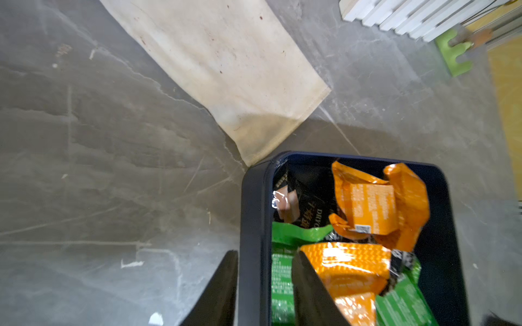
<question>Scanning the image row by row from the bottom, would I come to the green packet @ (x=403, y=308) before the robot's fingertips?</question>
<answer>yes</answer>
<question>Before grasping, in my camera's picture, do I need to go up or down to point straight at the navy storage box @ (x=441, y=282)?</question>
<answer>down</answer>
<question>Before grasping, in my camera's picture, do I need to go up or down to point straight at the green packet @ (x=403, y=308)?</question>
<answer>down</answer>
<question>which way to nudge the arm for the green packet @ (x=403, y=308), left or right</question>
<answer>right</answer>
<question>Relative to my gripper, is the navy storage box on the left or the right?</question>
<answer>right</answer>
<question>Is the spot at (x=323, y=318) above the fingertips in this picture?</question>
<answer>no</answer>
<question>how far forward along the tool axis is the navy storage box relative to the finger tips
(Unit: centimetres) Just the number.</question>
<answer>4.0</answer>
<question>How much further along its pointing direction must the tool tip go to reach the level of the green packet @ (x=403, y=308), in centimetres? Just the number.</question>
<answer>1.6</answer>
